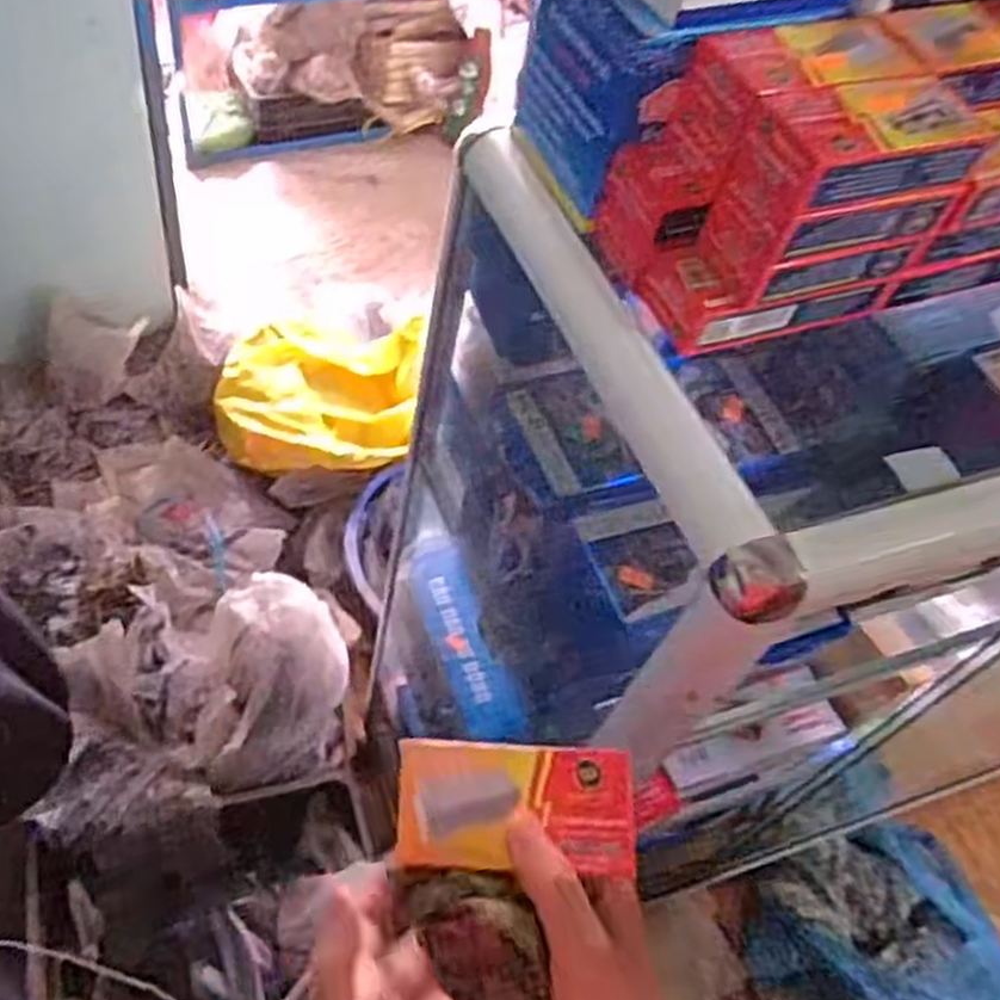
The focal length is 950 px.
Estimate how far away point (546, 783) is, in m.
0.434
